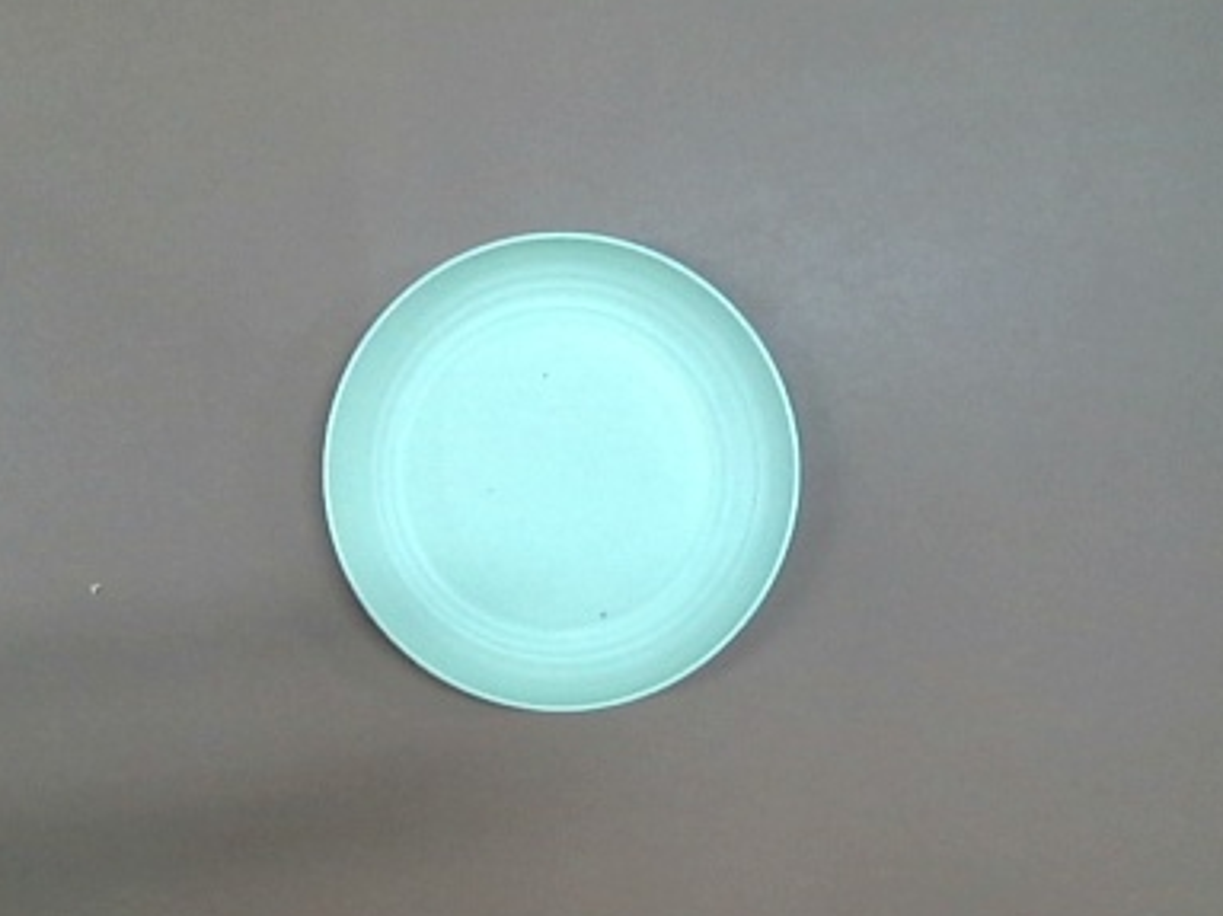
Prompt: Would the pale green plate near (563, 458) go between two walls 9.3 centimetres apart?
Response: No

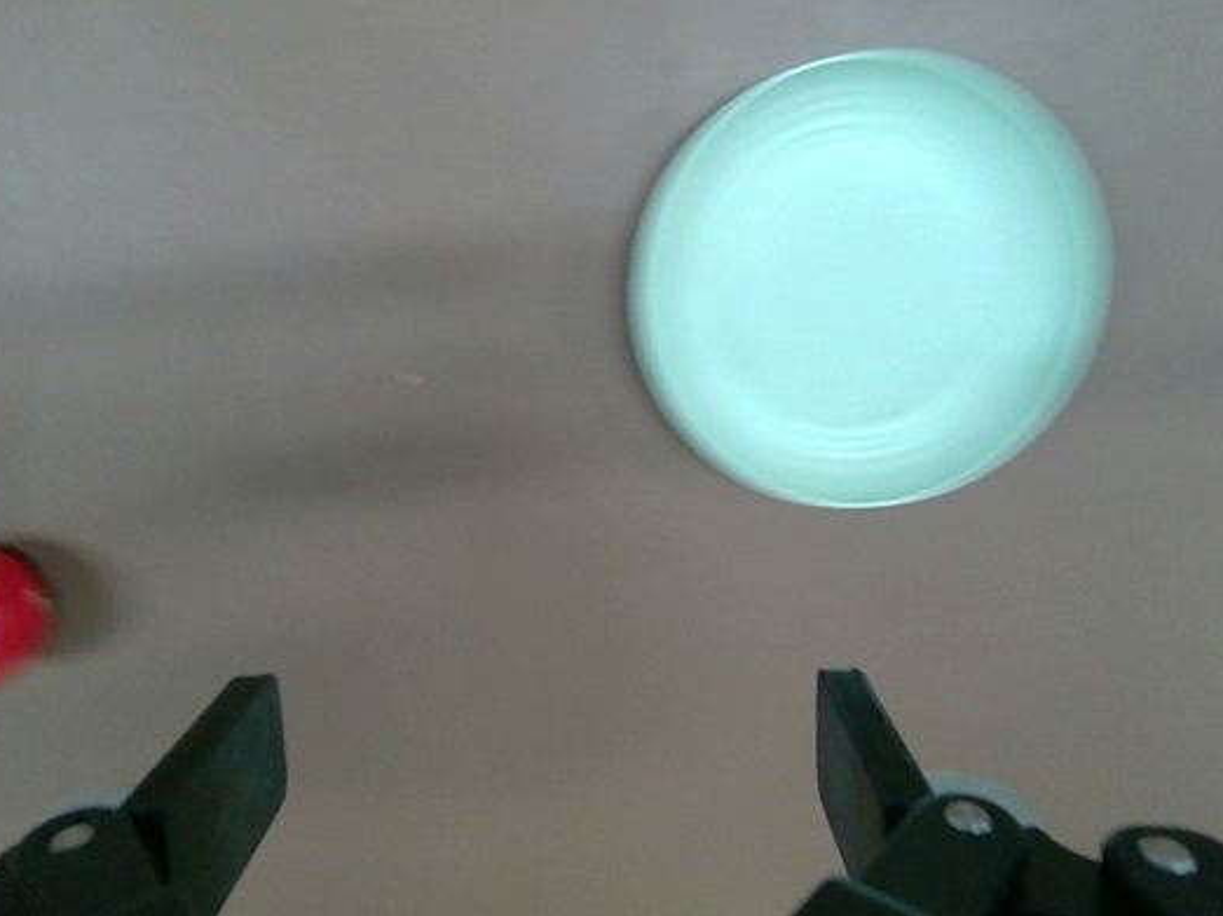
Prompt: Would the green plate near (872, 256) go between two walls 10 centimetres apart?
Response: No

